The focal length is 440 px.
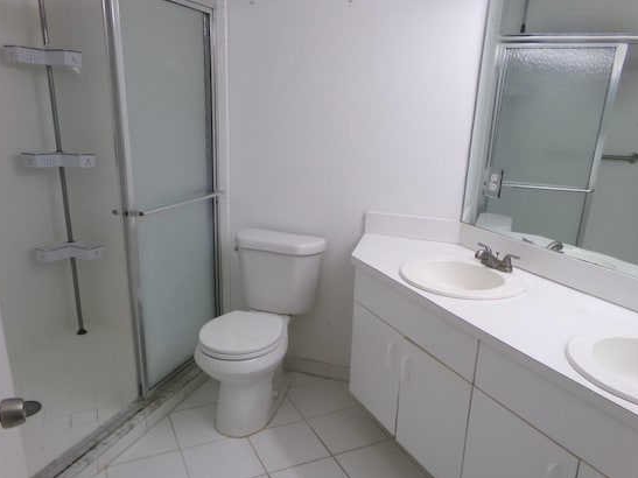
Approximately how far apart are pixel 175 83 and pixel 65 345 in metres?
1.54

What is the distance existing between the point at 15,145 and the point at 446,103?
6.73ft

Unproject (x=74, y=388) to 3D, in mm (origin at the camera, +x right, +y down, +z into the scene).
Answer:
(-1143, 700, 2055)

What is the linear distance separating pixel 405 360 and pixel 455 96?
1.12 meters

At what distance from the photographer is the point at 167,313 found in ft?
6.90

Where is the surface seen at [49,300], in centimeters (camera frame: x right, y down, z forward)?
(-149, 34, 244)

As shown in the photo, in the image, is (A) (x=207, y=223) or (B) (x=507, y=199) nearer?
(B) (x=507, y=199)

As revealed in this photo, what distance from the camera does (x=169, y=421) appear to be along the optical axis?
199cm

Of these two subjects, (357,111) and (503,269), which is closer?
(503,269)

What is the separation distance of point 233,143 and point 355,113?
0.64 meters

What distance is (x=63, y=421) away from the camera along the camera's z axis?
1.83 metres

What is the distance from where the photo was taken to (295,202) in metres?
2.21

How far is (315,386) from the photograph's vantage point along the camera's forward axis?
2.30 meters

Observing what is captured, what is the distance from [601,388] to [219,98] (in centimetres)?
194

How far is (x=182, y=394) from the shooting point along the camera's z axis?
2125 mm

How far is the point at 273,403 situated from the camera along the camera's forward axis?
2.10 metres

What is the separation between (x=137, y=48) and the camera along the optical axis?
1.75m

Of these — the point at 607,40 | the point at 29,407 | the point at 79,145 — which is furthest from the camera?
the point at 79,145

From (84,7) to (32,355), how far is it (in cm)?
173

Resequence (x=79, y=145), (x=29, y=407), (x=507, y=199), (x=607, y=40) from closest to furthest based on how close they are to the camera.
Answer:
(x=29, y=407) → (x=607, y=40) → (x=507, y=199) → (x=79, y=145)

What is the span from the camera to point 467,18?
177cm

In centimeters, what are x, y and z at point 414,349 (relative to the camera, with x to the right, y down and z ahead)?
(33, 38, 150)

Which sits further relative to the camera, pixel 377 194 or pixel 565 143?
pixel 377 194
